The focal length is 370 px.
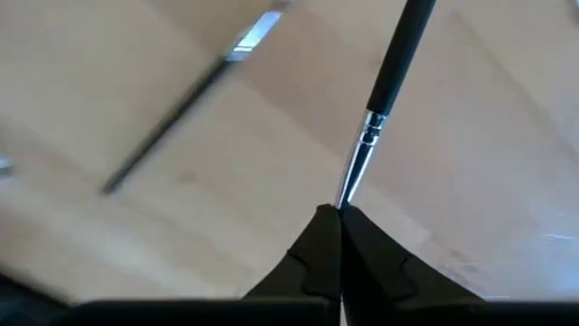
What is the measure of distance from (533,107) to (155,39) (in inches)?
7.97

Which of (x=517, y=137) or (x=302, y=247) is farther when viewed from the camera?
(x=517, y=137)

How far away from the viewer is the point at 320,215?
0.317ft

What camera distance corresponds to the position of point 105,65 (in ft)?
0.606

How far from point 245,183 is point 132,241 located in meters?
0.080

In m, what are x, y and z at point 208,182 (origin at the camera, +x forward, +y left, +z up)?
(0.214, 0.045, -0.011)

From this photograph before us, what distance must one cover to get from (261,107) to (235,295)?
13.2 centimetres

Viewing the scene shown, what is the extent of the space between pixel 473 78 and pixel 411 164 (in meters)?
0.056

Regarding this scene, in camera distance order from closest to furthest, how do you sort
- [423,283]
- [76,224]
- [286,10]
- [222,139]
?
[423,283] → [286,10] → [222,139] → [76,224]

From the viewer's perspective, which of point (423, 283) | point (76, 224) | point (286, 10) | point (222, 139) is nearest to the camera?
point (423, 283)

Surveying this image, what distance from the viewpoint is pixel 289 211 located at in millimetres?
224

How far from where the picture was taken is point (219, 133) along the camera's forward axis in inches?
7.93

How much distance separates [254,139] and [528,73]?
15.1 centimetres

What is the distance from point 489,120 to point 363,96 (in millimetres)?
74

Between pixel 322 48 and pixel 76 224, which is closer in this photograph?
pixel 322 48

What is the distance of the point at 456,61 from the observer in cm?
18.8

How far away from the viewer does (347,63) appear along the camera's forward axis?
187mm

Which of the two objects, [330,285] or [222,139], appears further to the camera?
[222,139]

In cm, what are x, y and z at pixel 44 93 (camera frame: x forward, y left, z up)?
(19.0, 12.2, 3.4)

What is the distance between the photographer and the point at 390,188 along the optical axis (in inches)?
8.65

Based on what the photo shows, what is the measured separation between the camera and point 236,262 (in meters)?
0.239

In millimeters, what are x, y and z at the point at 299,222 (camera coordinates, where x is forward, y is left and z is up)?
(228, -6, -36)

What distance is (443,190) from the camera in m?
0.222
